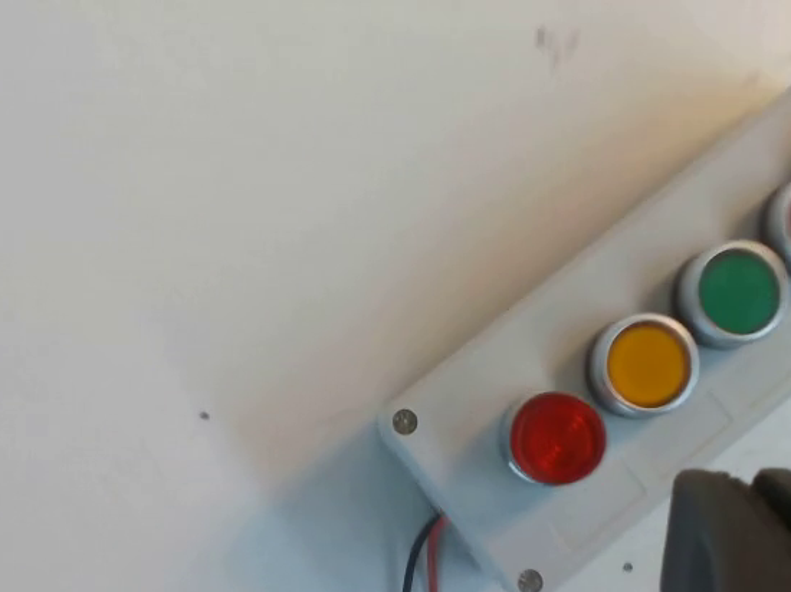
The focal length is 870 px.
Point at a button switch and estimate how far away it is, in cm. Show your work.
Position in the image: (557, 437)
Edges: (553, 391), (553, 486)
Size in the image = 486 - 391 = 95 px
Physical size ≈ 2.6 cm
Distance = focal length · physical size / size in the image = 870 · 2.6 / 95 = 23.8 cm
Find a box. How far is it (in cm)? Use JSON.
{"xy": [453, 426], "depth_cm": 26.5}
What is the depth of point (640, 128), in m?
0.343
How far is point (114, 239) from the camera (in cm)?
33.3
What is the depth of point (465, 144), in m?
0.341
